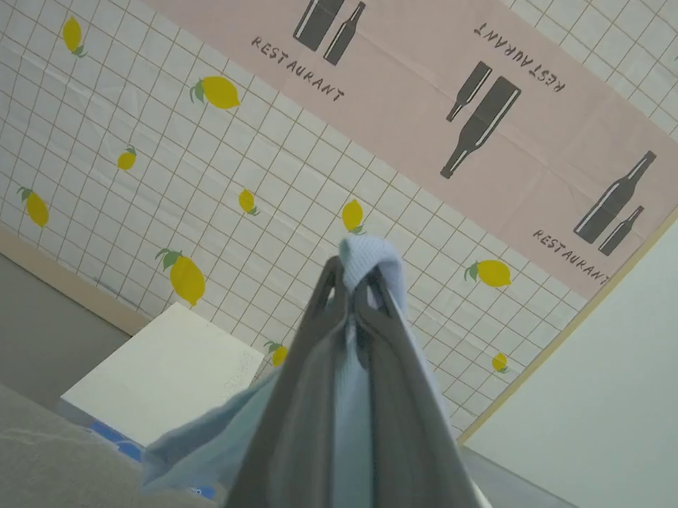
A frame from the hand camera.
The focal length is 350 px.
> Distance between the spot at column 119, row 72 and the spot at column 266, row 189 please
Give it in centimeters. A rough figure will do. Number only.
33
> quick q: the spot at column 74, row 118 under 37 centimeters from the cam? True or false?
false
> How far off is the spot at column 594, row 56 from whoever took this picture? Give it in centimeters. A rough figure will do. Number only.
52
